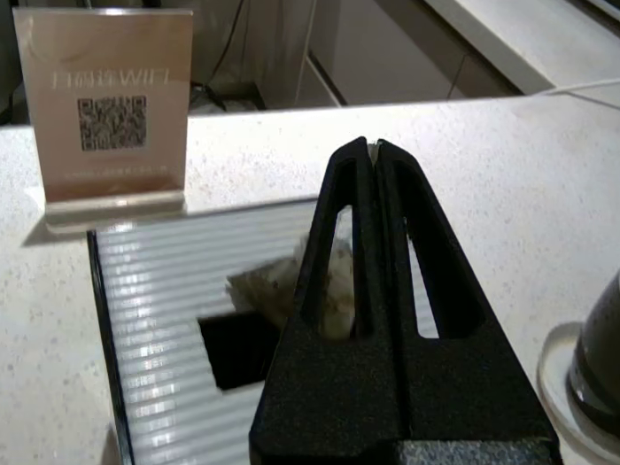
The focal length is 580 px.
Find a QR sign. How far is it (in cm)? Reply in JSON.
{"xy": [111, 117], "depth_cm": 38.7}
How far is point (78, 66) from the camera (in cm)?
35.5
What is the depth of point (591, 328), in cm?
35.9
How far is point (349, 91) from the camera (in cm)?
134.1
